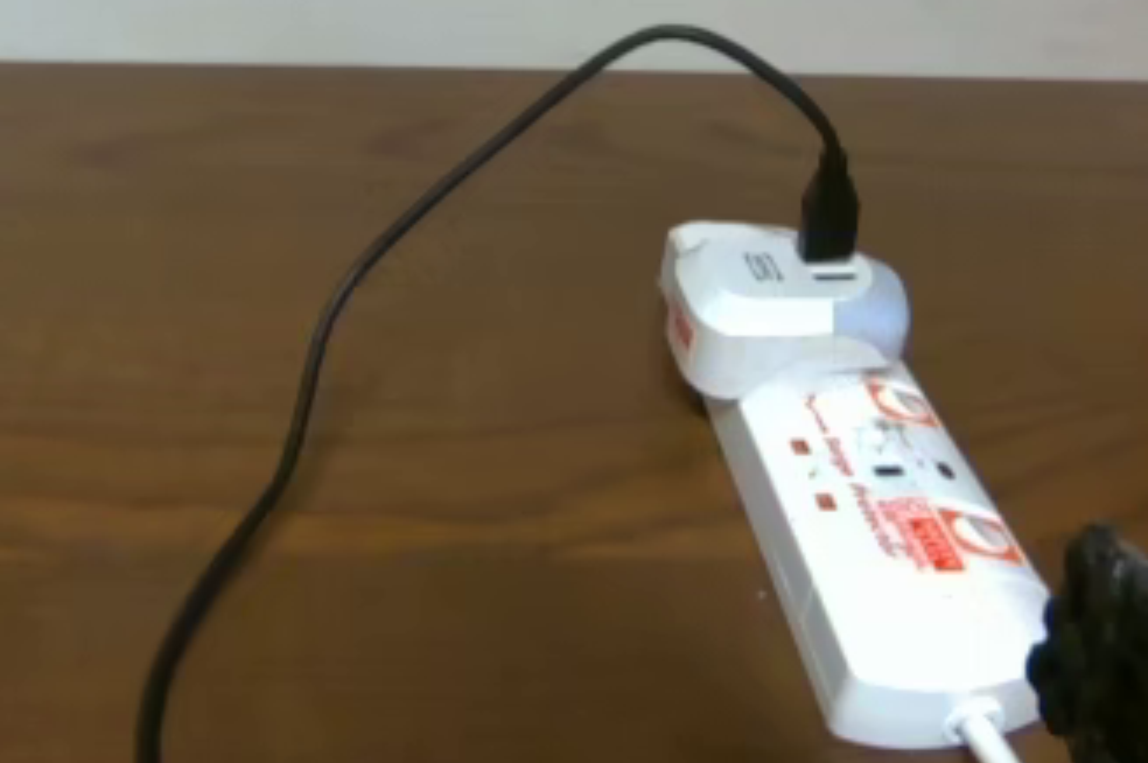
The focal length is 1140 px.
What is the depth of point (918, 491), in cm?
30.9
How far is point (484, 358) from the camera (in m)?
0.391
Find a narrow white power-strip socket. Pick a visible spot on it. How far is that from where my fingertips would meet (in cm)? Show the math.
Where the fingertips would meet: pixel (453, 656), depth ≈ 9.5 cm
Narrow white power-strip socket: pixel (911, 593), depth ≈ 27.9 cm
Forward = object depth − fingertip depth = 27.9 − 9.5 = 18.4 cm
Right of the fingertips ≈ 11.3 cm
Down from the fingertips ≈ 5.2 cm
Distance = √(forward² + right² + down²) = √(18.4² + 11.3² + 5.2²) = 22.2 cm
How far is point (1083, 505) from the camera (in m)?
0.338
